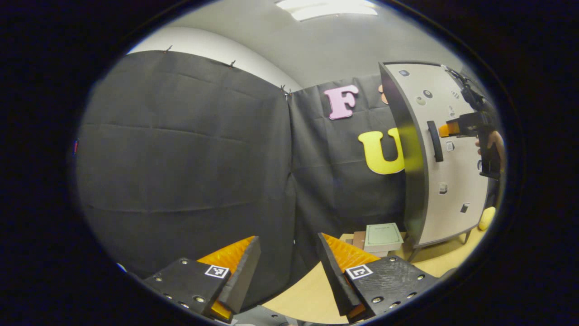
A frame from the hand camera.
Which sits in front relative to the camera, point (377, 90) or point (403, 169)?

Point (403, 169) is nearer.

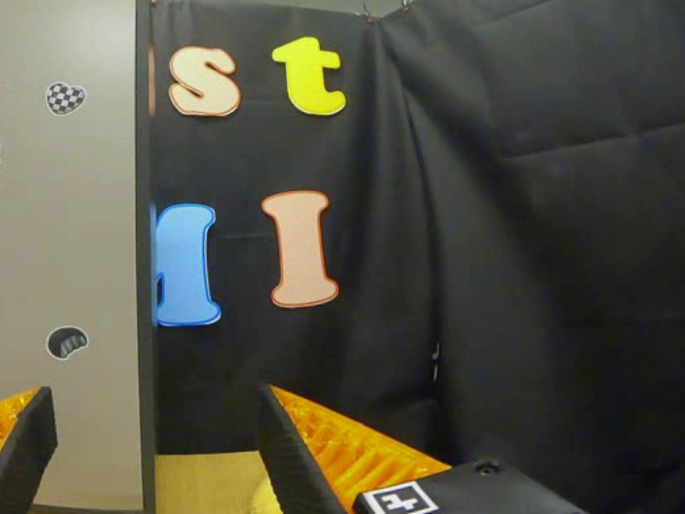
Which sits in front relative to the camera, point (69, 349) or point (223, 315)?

Point (69, 349) is nearer.

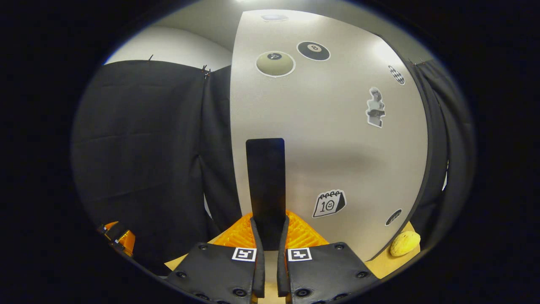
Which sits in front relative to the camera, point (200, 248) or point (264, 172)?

Point (200, 248) is nearer.

